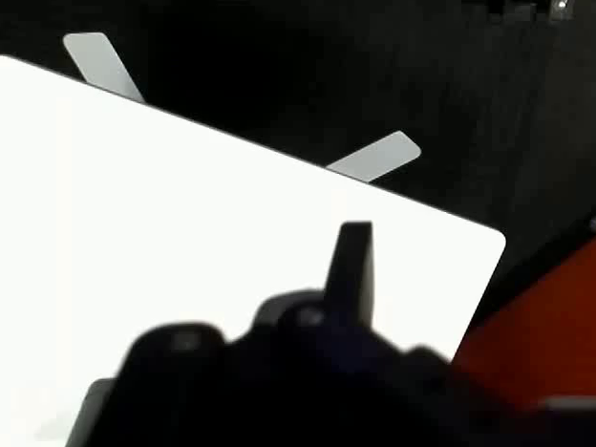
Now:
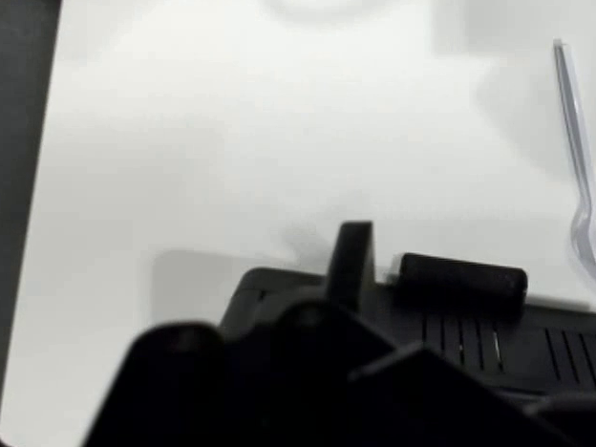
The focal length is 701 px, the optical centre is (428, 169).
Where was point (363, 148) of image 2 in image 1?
[166, 288]
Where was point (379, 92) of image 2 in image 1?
[174, 252]
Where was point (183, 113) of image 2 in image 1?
[40, 279]
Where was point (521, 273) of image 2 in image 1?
hidden
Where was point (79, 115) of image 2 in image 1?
out of view
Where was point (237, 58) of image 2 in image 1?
[76, 241]
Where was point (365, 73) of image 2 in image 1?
[163, 242]
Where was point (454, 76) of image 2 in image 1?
[221, 238]
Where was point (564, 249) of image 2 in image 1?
hidden
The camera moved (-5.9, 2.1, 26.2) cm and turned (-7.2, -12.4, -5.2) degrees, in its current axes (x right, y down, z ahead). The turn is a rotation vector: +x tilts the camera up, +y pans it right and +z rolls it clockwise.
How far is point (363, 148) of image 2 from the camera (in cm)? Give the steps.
Same point in image 1: (166, 288)
Lens distortion: small
Without the rotation = (166, 288) rotated by (7.2, 12.4, 5.2) degrees = (325, 179)
Disparity in x = 325 - 363 = -38 px
Pixels from centre = 325 - 428 = -103 px
Depth = (focal length × move right - pixels from centre × move ahead) / disparity = (701 × (-5.9) - (-103) × 26.2) / (-38) = (-4135.9 - (-2698.6)) / (-38) = -1437.3 / (-38) = 37.8 cm
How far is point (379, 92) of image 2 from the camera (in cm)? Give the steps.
Same point in image 1: (174, 252)
Lens distortion: small
Without the rotation = (174, 252) rotated by (7.2, 12.4, 5.2) degrees = (334, 146)
Disparity in y = 146 - 92 = 54 px
Pixels from centre = 146 - 169 = -23 px
Depth = (focal length × move down - pixels from centre × move ahead) / disparity = (701 × 2.1 - (-23) × 26.2) / 54 = (1472.1 - (-602.6)) / 54 = 2074.7 / 54 = 38.4 cm
